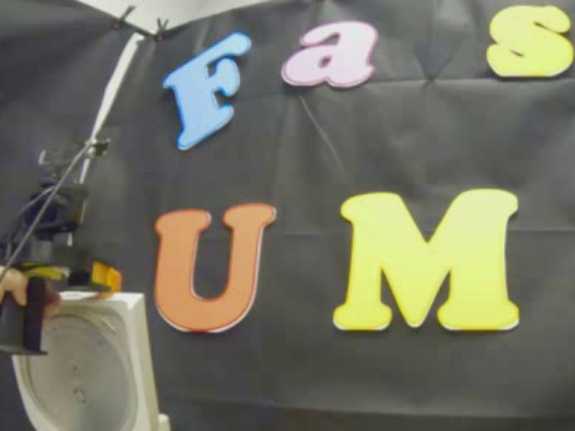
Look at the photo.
If you stretched a string from the surface at x=191, y=346 straight to the surface at x=466, y=283, how long would it be?

Roughly 0.610 m.

Quick check: how far is the surface at x=246, y=130 from the surface at x=340, y=34?

Roughly 0.357 m.

Report the depth value at the surface at x=191, y=346.

Roughly 1.006 m.

What distance is there between the surface at x=394, y=6 and the surface at x=275, y=394?

Roughly 1.083 m.

